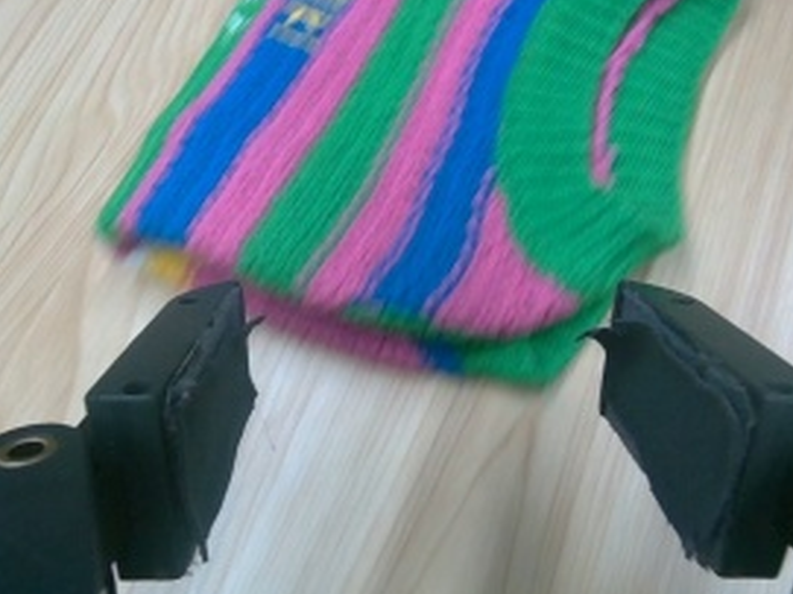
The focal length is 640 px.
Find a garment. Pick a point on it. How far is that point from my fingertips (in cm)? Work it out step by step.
Where the fingertips would meet: at (440, 348), depth ≈ 11.2 cm
Garment: at (428, 162), depth ≈ 15.8 cm
Ahead = object depth − fingertip depth = 15.8 − 11.2 = 4.6 cm
Right of the fingertips ≈ 0.1 cm
Down from the fingertips ≈ -4.5 cm
Distance = √(ahead² + right² + down²) = √(4.6² + 0.1² + (-4.5)²) = 6.4 cm
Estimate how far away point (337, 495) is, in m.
0.141
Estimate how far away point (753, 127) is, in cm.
16.0
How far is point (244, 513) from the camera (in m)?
0.143
